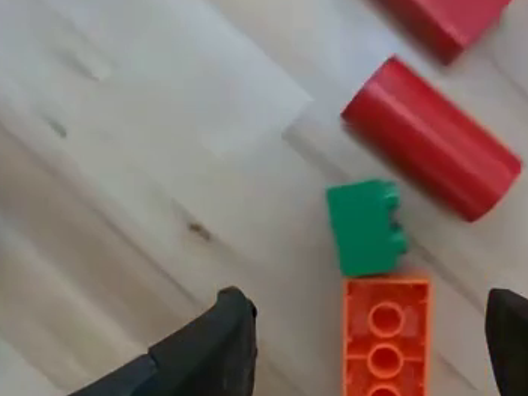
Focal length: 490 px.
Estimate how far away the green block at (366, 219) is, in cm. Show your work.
Real span ≈ 3.1 cm
Endpoints: (360, 183), (375, 273)
Apparent span = √((375 − 360)² + (273 − 183)²) = 91 px
Depth = focal length × real span ÷ apparent span = 490 × 3.1 ÷ 91 = 16.7 cm
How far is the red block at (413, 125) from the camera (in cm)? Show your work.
Real span ≈ 5.9 cm
Endpoints: (365, 86), (501, 197)
Apparent span = √((501 − 365)² + (197 − 86)²) = 176 px
Depth = focal length × real span ÷ apparent span = 490 × 5.9 ÷ 176 = 16.4 cm
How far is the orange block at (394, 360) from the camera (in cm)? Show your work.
Real span ≈ 3.0 cm
Endpoints: (345, 360), (426, 360)
Apparent span = 426 − 345 = 81 px
Depth = focal length × real span ÷ apparent span = 490 × 3.0 ÷ 81 = 18.1 cm
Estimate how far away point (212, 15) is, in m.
0.193
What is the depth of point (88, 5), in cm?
19.8
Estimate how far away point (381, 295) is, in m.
0.178
